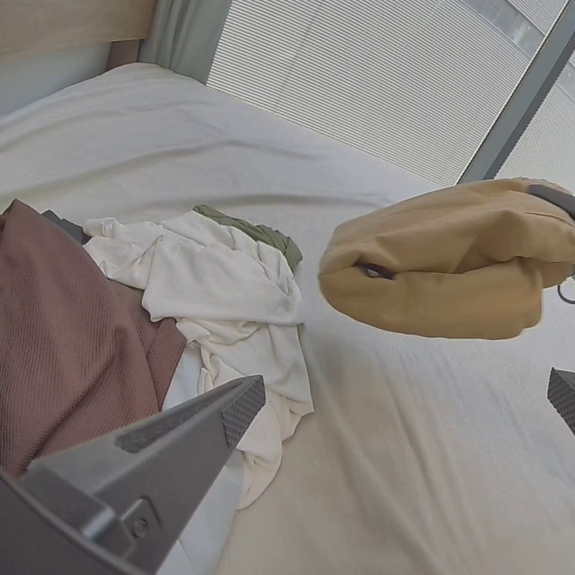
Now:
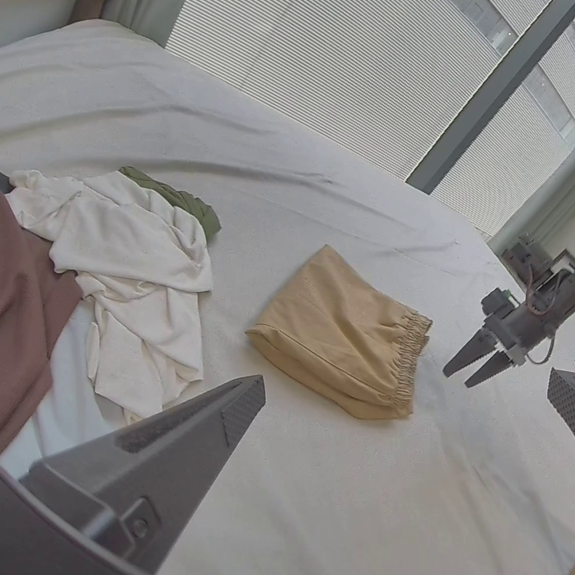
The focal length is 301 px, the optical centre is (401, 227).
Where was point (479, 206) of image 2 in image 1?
hidden
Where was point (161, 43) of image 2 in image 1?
[202, 80]
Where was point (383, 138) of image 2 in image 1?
[426, 150]
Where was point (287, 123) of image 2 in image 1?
[335, 146]
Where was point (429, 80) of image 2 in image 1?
[466, 88]
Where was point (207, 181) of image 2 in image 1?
[277, 212]
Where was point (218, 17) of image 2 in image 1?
[253, 50]
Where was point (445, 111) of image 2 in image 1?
[484, 117]
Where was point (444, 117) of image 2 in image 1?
[483, 123]
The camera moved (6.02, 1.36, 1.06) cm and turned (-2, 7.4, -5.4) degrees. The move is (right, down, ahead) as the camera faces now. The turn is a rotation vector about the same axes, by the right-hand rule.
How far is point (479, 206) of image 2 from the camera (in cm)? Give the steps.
Match in image 1: hidden, so can't triangulate
Depth by eye ≈ 178.8 cm
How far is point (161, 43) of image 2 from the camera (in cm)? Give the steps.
Match in image 1: (202, 80)
Lens distortion: too large to triangulate
Depth by eye ≈ 78.8 cm
